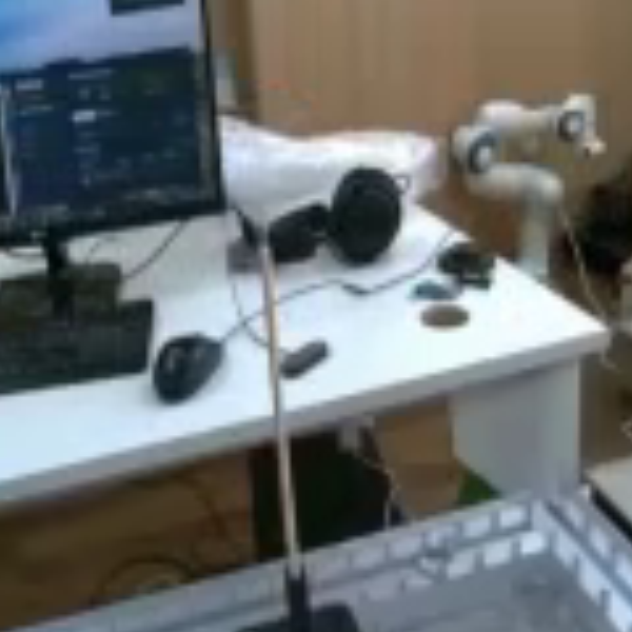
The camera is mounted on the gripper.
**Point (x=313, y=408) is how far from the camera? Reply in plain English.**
I'd say 761 millimetres.

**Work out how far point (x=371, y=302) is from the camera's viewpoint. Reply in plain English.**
Roughly 955 millimetres from the viewpoint.

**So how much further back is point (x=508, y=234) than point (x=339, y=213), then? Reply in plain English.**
Roughly 1896 millimetres farther from the camera.

